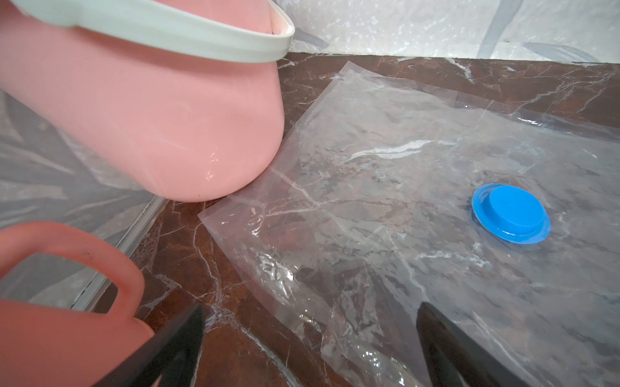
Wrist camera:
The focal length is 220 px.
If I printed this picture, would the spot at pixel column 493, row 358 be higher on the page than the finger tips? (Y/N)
N
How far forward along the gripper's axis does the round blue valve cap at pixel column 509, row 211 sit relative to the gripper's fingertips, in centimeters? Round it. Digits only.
8
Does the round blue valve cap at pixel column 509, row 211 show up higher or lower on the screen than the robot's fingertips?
higher
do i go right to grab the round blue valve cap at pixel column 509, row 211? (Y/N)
Y
